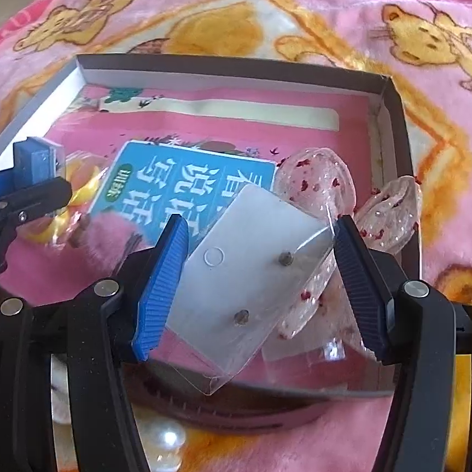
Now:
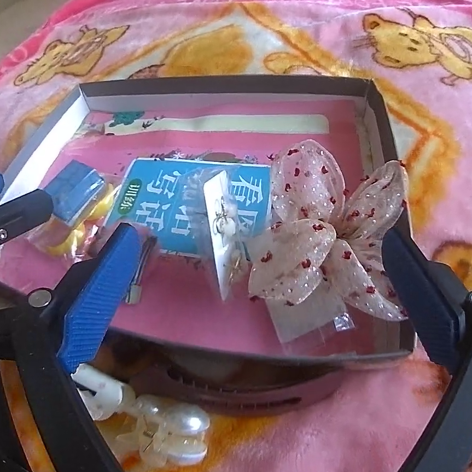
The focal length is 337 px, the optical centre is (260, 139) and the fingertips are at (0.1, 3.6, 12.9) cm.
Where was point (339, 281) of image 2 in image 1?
[335, 310]
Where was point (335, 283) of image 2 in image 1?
[331, 311]
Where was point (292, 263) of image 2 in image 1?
[290, 291]
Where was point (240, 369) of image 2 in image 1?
[220, 390]
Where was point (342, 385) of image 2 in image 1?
[326, 412]
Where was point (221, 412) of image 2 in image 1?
[198, 428]
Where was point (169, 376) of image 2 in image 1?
[146, 389]
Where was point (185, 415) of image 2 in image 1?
[161, 429]
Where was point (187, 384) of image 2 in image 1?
[164, 400]
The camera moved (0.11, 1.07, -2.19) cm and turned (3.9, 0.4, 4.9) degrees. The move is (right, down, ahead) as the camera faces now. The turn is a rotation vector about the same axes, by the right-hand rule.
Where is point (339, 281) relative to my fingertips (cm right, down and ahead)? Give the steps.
Same point in image 1: (335, 310)
Lens distortion: too large to triangulate
Estimated depth ≈ 14.5 cm
Right of the camera ≈ 3.7 cm
Down from the camera ≈ 6.7 cm
Offset = (right, down, depth) − fingertips = (3.7, 6.7, 14.5) − (0.1, 3.6, 12.9) = (3.6, 3.1, 1.6) cm
Between the fingers? no
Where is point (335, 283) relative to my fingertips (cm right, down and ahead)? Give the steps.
Same point in image 1: (331, 311)
Lens distortion: too large to triangulate
Estimated depth ≈ 14.7 cm
Right of the camera ≈ 3.6 cm
Down from the camera ≈ 6.9 cm
Offset = (right, down, depth) − fingertips = (3.6, 6.9, 14.7) − (0.1, 3.6, 12.9) = (3.5, 3.3, 1.8) cm
Between the fingers? no
